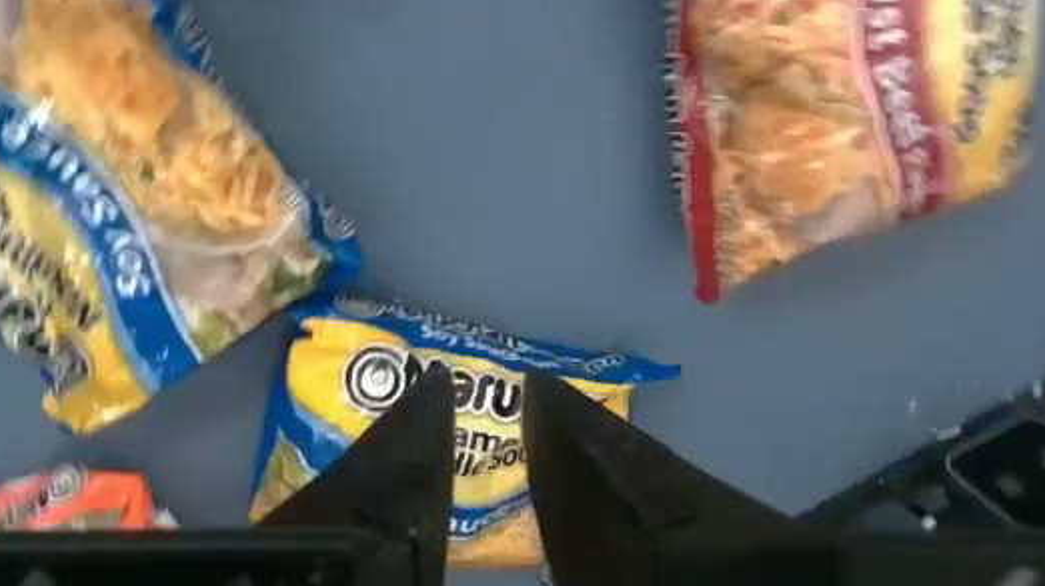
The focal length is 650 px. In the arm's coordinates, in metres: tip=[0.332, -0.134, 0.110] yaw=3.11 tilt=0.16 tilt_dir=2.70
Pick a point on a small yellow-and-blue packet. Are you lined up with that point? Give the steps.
Small yellow-and-blue packet: at (355, 381)
Spot straight below the gripper: (411, 205)
Error right in the picture ≈ -0.022 m
Error up in the picture ≈ -0.046 m
Picture right, in the arm's axes = (cos(yaw), sin(yaw)) = (cos(3.11), sin(3.11)) = (-1.000, 0.032)
Picture up, in the arm's axes = (-sin(yaw), cos(yaw)) = (-0.032, -1.000)
Move = error right * picture right + error up * picture up = -0.022 * (-1.000, 0.032) + (-0.046) * (-0.032, -1.000) = (0.023, 0.045) m
New position = tip + move = (0.332, -0.134) + (0.023, 0.045) = (0.355, -0.089) m
Distance to move = sqrt(0.023^2 + 0.045^2) = 0.051 m
Lined up (within 0.02 m)? 0.051 >= 0.02, so no
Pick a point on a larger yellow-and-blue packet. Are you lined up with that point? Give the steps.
Larger yellow-and-blue packet: at (47, 199)
Spot straight below the gripper: (411, 205)
Error right in the picture ≈ -0.095 m
Error up in the picture ≈ 0.017 m
Picture right, in the arm's axes = (cos(yaw), sin(yaw)) = (cos(3.11), sin(3.11)) = (-1.000, 0.032)
Picture up, in the arm's axes = (-sin(yaw), cos(yaw)) = (-0.032, -1.000)
Move = error right * picture right + error up * picture up = -0.095 * (-1.000, 0.032) + 0.017 * (-0.032, -1.000) = (0.094, -0.020) m
New position = tip + move = (0.332, -0.134) + (0.094, -0.020) = (0.426, -0.154) m
Distance to move = sqrt(0.094^2 + (-0.020)^2) = 0.096 m
Lined up (within 0.02 m)? 0.096 >= 0.02, so no
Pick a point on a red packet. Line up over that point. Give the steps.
Red packet: at (825, 99)
Spot straight below the gripper: (411, 205)
Error right in the picture ≈ 0.107 m
Error up in the picture ≈ 0.037 m
Picture right, in the arm's axes = (cos(yaw), sin(yaw)) = (cos(3.11), sin(3.11)) = (-1.000, 0.032)
Picture up, in the arm's axes = (-sin(yaw), cos(yaw)) = (-0.032, -1.000)
Move = error right * picture right + error up * picture up = 0.107 * (-1.000, 0.032) + 0.037 * (-0.032, -1.000) = (-0.108, -0.034) m
New position = tip + move = (0.332, -0.134) + (-0.108, -0.034) = (0.224, -0.168) m
Distance to move = sqrt((-0.108)^2 + (-0.034)^2) = 0.113 m
Already lined up (within 0.02 m)? 0.113 >= 0.02, so no
